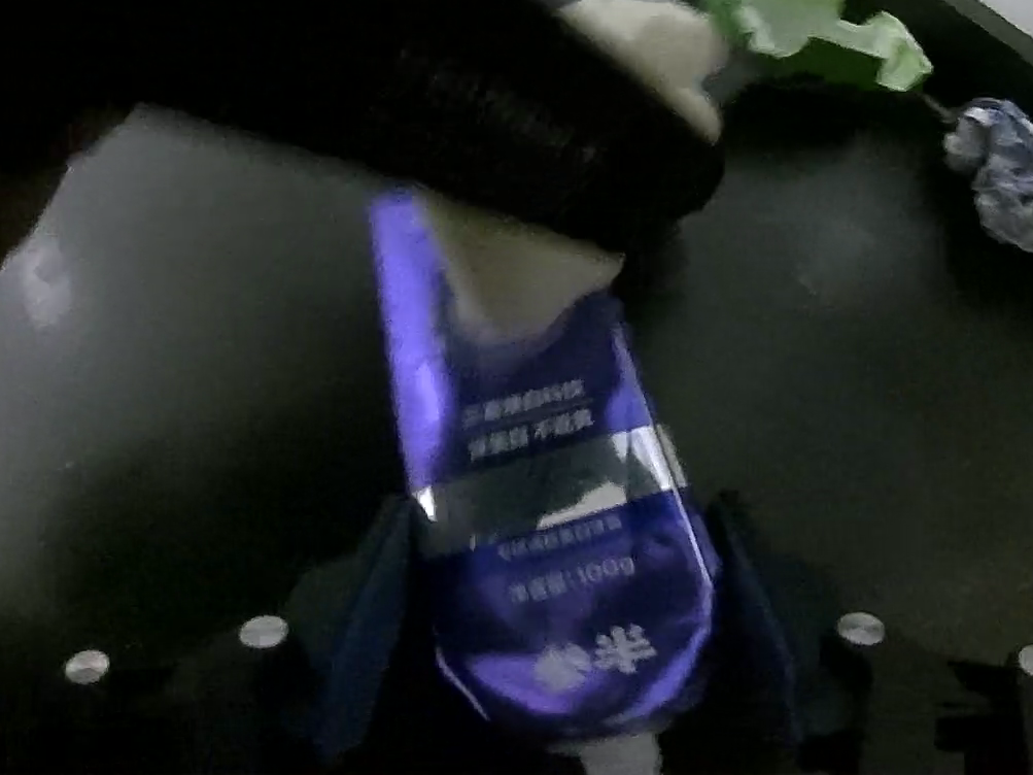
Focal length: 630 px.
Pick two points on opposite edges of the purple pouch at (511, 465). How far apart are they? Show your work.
True size: about 5.0 cm
Endpoints: (408, 483), (667, 439)
Apparent size = sqrt((667 - 408)^2 + (483 - 439)^2) = 263 px
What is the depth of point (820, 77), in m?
0.177
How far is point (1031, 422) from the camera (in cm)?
13.6
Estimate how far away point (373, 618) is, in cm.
9.1
